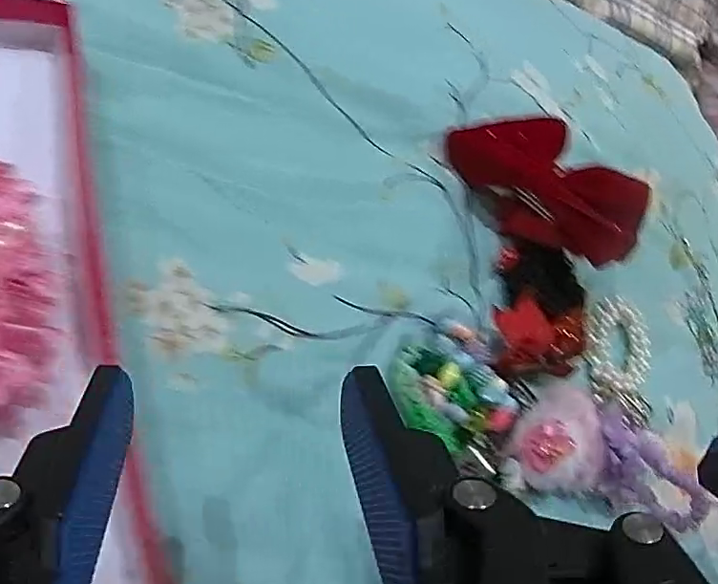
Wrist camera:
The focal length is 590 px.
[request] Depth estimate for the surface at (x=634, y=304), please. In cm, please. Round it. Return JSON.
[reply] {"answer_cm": 37}
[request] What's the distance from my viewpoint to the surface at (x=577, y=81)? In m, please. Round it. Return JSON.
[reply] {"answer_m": 0.46}
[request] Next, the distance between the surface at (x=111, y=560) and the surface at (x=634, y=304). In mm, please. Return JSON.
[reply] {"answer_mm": 342}
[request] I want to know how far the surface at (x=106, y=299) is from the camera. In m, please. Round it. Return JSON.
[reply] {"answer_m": 0.18}
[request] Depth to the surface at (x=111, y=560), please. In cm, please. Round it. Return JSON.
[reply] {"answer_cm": 17}
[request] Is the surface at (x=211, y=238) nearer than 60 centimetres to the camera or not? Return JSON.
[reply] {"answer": true}
